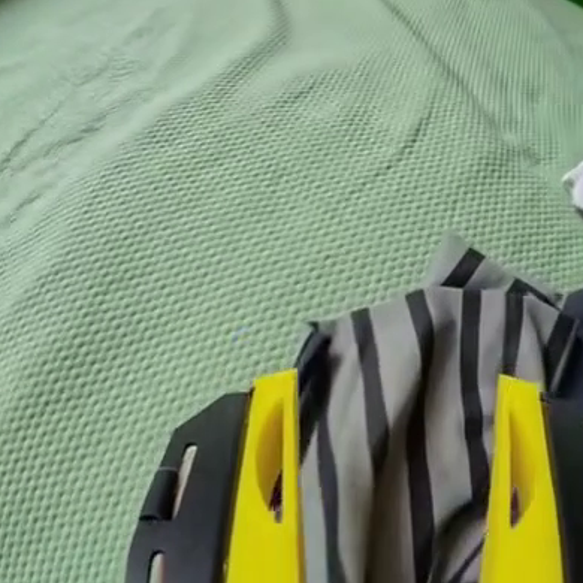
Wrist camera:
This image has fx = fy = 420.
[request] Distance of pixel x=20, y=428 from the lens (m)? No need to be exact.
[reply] 0.25 m
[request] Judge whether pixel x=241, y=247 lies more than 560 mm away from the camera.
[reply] No
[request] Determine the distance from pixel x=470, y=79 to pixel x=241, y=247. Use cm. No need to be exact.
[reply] 32 cm
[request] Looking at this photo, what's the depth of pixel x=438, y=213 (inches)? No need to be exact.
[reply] 12 in
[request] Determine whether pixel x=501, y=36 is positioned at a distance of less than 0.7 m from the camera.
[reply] Yes
